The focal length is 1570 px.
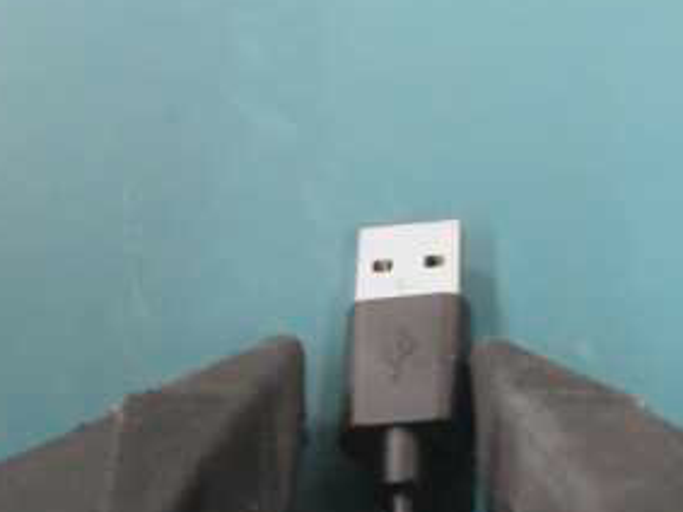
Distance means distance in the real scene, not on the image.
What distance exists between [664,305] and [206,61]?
56 millimetres

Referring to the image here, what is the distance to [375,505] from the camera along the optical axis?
0.524 ft

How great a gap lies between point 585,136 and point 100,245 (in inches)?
2.02

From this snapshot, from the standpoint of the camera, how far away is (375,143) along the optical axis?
16.4cm

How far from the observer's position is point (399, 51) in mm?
172

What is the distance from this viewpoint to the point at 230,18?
0.175 m

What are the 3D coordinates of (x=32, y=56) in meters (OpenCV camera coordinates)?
(-0.033, -0.021, 0.171)

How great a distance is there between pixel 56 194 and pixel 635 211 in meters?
0.059

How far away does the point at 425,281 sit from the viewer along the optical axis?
6.47 inches

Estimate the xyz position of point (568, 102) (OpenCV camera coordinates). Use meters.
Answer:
(0.024, -0.016, 0.167)

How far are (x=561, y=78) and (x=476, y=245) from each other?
0.079ft

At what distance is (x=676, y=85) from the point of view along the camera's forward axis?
0.168 metres

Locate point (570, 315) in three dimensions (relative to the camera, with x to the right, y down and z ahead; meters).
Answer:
(0.022, 0.006, 0.151)

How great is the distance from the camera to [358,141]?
16.4 cm

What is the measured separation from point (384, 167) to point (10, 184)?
38mm

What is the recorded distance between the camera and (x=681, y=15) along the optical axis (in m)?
0.174

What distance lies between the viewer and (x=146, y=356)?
0.150m

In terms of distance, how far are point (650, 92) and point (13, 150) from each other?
0.067 meters
